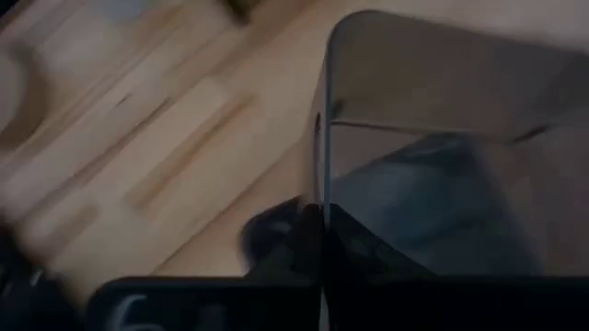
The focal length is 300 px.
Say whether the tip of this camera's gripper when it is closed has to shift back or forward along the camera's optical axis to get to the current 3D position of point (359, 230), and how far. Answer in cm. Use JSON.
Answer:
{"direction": "back", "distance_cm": 2.7}

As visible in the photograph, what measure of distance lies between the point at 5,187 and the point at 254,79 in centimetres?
34.1

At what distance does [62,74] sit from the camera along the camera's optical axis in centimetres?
37.4

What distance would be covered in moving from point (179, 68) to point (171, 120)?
65 millimetres

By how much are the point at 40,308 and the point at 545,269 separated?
1.801ft

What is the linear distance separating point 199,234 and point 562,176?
0.398m

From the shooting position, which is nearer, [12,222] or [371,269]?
[371,269]

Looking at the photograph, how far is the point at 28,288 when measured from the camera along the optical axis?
1.098ft

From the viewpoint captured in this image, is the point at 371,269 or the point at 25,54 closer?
the point at 371,269

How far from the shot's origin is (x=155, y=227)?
353mm

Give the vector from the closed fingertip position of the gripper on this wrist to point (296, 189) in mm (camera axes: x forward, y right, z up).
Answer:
(233, -10, -5)

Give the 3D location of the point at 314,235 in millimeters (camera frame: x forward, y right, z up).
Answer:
(78, 5, -18)

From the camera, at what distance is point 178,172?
1.162 ft

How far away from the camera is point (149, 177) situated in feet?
1.170

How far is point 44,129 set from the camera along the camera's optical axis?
371 mm

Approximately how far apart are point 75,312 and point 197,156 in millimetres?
231

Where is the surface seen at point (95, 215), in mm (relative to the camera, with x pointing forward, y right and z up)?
(359, -245, -57)

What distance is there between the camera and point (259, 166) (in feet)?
1.139

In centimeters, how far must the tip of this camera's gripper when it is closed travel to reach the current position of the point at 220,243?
26.5

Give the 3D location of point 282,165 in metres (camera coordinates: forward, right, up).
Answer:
(0.345, -0.016, 0.003)

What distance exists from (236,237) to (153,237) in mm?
101

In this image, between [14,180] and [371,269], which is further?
[14,180]

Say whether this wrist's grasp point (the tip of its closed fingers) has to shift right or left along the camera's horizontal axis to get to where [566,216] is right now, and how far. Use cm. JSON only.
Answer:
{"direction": "right", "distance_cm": 26.9}

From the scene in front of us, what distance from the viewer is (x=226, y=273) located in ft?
1.126

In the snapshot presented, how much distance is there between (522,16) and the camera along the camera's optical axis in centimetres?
34.1
